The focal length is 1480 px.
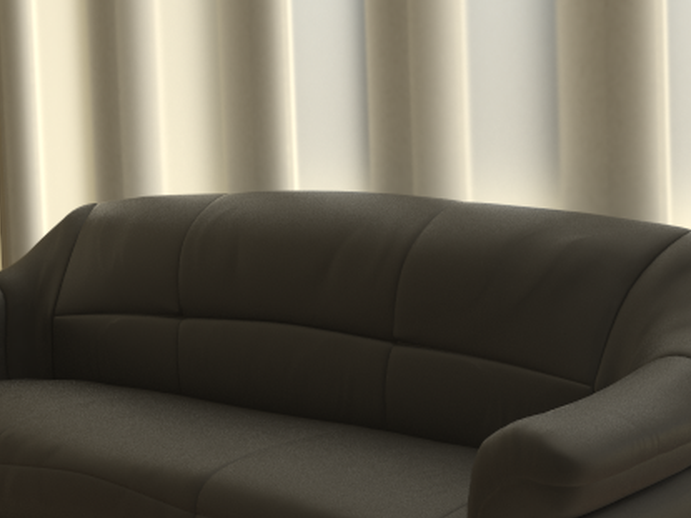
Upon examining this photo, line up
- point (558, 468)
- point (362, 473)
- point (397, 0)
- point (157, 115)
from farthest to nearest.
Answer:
point (157, 115), point (397, 0), point (362, 473), point (558, 468)

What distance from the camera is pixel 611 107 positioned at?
333cm

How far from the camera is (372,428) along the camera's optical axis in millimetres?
3308

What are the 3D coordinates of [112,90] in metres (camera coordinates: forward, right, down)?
(4.41, -0.70, -0.51)

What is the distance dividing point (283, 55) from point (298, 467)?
1.45 m

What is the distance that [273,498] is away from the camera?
274 cm

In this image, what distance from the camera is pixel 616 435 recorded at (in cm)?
240

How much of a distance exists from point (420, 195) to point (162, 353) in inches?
30.0

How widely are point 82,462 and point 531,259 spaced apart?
1023mm

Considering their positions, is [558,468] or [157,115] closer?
[558,468]

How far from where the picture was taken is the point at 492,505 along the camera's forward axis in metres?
2.39

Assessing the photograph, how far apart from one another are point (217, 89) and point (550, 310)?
1.46 m

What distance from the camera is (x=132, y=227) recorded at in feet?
12.7

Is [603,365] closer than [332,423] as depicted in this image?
Yes

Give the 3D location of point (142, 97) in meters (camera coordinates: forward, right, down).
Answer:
(4.33, -0.60, -0.48)

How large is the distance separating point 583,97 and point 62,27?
6.10 ft

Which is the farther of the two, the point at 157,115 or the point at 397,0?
the point at 157,115

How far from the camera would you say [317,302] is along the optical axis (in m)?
3.40

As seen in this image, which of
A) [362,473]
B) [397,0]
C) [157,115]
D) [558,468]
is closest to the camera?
[558,468]

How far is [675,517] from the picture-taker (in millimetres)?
2551

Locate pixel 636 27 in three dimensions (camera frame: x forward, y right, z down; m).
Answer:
(3.27, 0.64, -0.51)

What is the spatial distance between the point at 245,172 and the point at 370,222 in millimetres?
792

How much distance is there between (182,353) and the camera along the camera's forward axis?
367 cm
